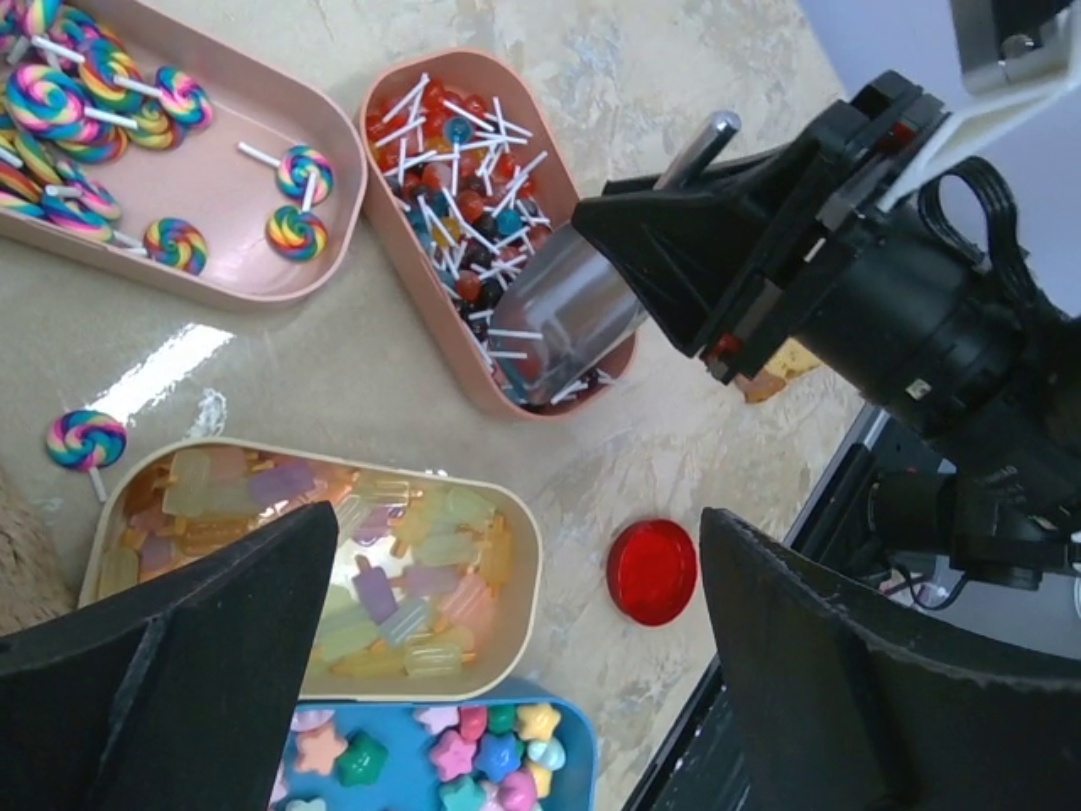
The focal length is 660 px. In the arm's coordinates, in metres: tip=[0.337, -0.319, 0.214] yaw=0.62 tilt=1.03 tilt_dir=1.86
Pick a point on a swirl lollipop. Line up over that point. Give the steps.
Swirl lollipop: at (85, 440)
Going straight down, the gripper lands at: (330, 496)
Error right in the image ~ -0.102 m
Error up in the image ~ 0.025 m
Image right, in the arm's axes = (cos(yaw), sin(yaw)) = (cos(0.62), sin(0.62)) = (0.814, 0.581)
Image up, in the arm's axes = (-sin(yaw), cos(yaw)) = (-0.581, 0.814)
Move = error right * image right + error up * image up = -0.102 * (0.814, 0.581) + 0.025 * (-0.581, 0.814) = (-0.098, -0.039) m
Goal = tip + move = (0.337, -0.319) + (-0.098, -0.039) = (0.239, -0.358) m
Distance to move = sqrt((-0.098)**2 + (-0.039)**2) = 0.105 m
Lined up before the move (within 0.02 m)? 0.105 >= 0.02, so no
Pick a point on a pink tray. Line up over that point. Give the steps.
Pink tray: at (205, 185)
Going straight down, the gripper lands at: (330, 496)
Error right in the image ~ -0.063 m
Error up in the image ~ 0.142 m
Image right, in the arm's axes = (cos(yaw), sin(yaw)) = (cos(0.62), sin(0.62)) = (0.814, 0.581)
Image up, in the arm's axes = (-sin(yaw), cos(yaw)) = (-0.581, 0.814)
Move = error right * image right + error up * image up = -0.063 * (0.814, 0.581) + 0.142 * (-0.581, 0.814) = (-0.134, 0.079) m
Goal = tip + move = (0.337, -0.319) + (-0.134, 0.079) = (0.203, -0.240) m
Distance to move = sqrt((-0.134)**2 + 0.079**2) = 0.156 m
Lined up before the move (within 0.02 m)? 0.156 >= 0.02, so no
